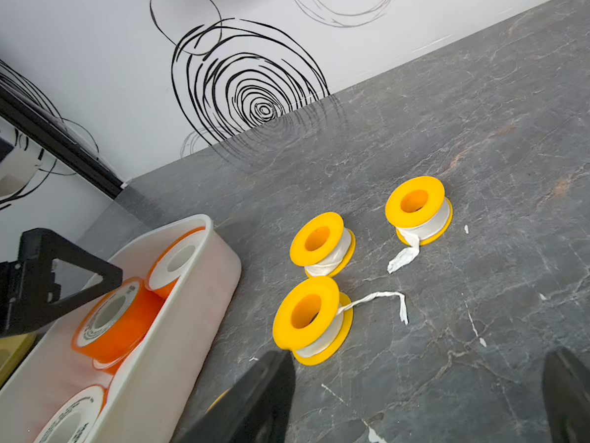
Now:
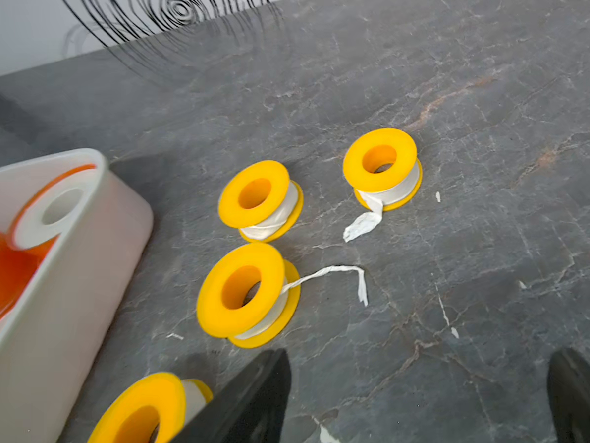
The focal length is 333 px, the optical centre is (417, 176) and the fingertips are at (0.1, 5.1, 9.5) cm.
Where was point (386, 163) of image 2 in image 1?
[420, 204]
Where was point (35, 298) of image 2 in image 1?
[159, 328]
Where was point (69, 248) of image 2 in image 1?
[185, 288]
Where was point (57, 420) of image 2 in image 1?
[168, 429]
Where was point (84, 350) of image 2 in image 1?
[189, 372]
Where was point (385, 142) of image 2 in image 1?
[419, 187]
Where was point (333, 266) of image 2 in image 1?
[379, 292]
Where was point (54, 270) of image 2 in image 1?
[173, 305]
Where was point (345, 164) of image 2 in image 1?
[387, 209]
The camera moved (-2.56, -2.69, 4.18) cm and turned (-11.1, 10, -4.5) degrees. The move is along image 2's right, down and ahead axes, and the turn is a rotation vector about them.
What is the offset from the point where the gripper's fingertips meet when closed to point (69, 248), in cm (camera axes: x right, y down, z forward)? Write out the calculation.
Match in image 1: (185, 288)
Lens distortion: small, but non-square pixels can throw off triangulation
Depth by eye ≈ 21.5 cm
Right of the camera ≈ -22.5 cm
Down from the camera ≈ 4.4 cm
From the fingertips = (right, down, depth) − fingertips = (-22.5, 4.4, 21.5) − (0.1, 5.1, 9.5) = (-22.6, -0.7, 12.0) cm
Between the fingers? no
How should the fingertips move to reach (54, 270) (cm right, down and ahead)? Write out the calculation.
Match in image 1: (173, 305)
Lens distortion: small, but non-square pixels can throw off triangulation
Depth by eye ≈ 20.6 cm
Right of the camera ≈ -22.5 cm
Down from the camera ≈ 5.5 cm
From the fingertips = (right, down, depth) − fingertips = (-22.5, 5.5, 20.6) − (0.1, 5.1, 9.5) = (-22.6, 0.4, 11.1) cm
Between the fingers? no
